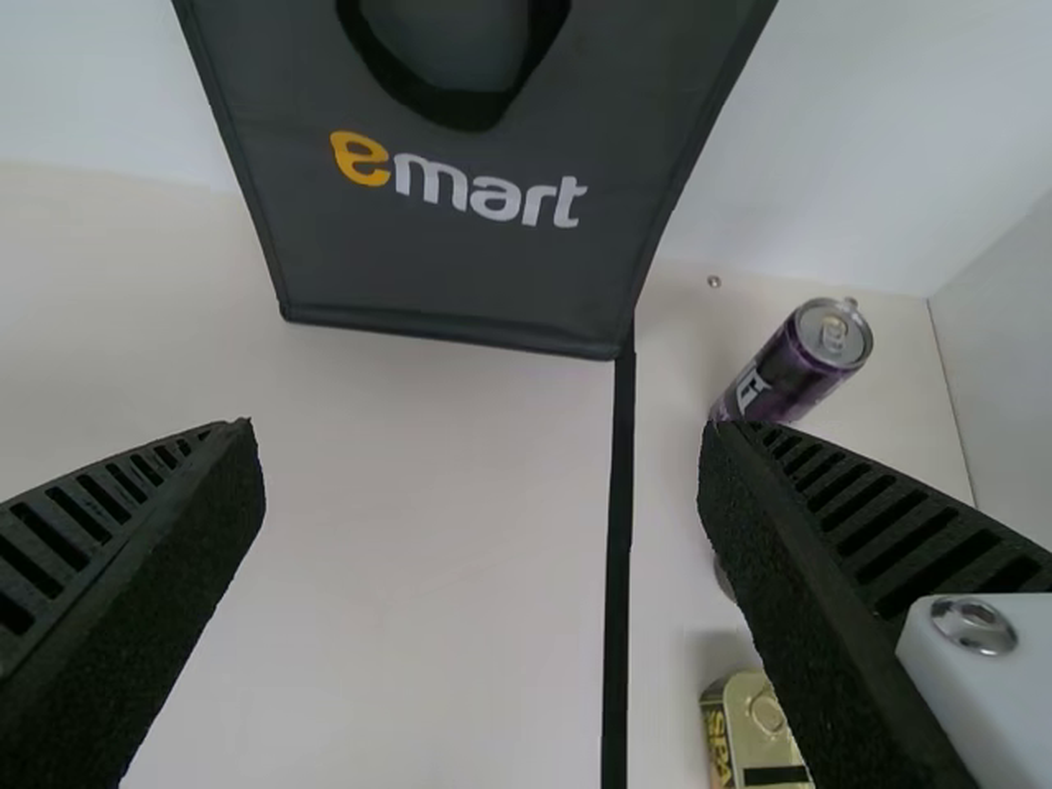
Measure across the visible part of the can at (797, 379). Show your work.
Actual span ≈ 5.4 cm
Edge pixels: (766, 342), (817, 402)
Span in pixels = sqrt((817 - 766)^2 + (402 - 342)^2) = 79 px
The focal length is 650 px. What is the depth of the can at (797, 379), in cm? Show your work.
Depth = focal length * actual span / span in pixels = 650 * 5.4 / 79 = 44.4 cm
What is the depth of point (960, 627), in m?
0.059
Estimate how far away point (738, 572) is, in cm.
9.7
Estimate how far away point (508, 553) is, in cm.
48.2
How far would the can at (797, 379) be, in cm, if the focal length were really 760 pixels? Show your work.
Depth = focal length * actual span / span in pixels = 760 * 5.4 / 79 = 51.9 cm
